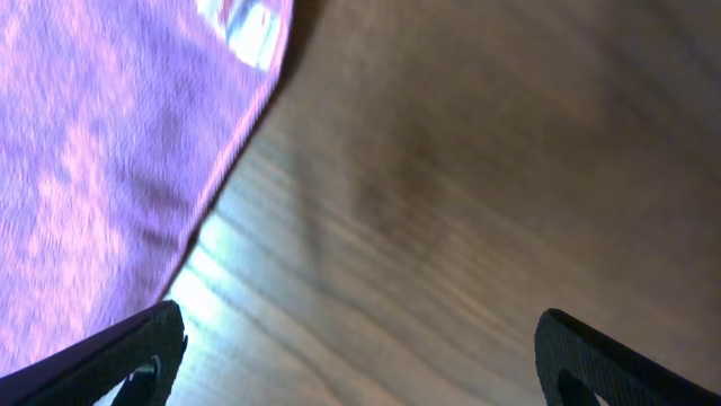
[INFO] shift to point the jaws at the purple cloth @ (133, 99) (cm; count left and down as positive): (9.6, -4.6)
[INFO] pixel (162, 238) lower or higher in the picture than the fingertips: higher
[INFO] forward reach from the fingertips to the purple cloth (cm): 8.6
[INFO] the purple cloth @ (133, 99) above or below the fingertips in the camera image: above
